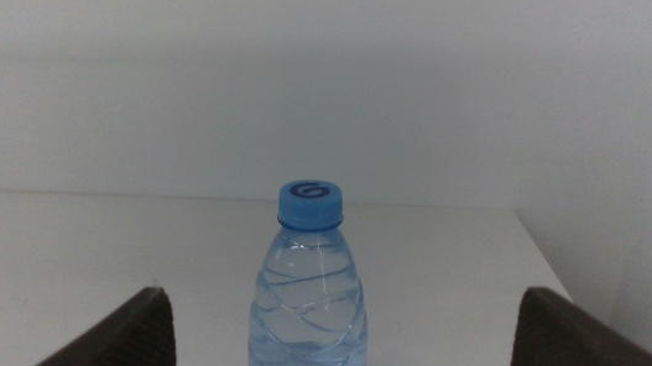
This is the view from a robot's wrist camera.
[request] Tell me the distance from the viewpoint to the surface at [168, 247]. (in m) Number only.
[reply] 0.537
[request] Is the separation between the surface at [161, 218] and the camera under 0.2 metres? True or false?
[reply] False.
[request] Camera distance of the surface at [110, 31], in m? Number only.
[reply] 0.591
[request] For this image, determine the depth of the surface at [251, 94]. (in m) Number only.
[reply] 0.614
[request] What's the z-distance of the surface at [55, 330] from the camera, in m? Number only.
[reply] 0.406
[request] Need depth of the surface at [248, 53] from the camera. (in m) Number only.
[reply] 0.597
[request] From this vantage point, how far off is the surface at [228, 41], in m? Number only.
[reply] 0.592
